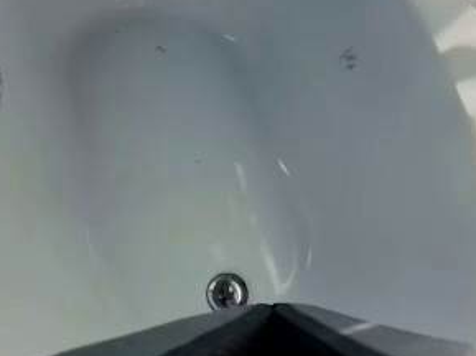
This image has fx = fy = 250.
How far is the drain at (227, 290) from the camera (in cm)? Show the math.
Real span ≈ 6.7 cm
Edges: (206, 290), (247, 290)
Span in the image = 247 - 206 = 41 px
Distance from the camera = focal length · real span / span in the image = 250 · 6.7 / 41 = 40.9 cm
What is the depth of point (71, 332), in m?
0.280
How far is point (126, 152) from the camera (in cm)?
41.1
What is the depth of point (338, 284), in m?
0.399
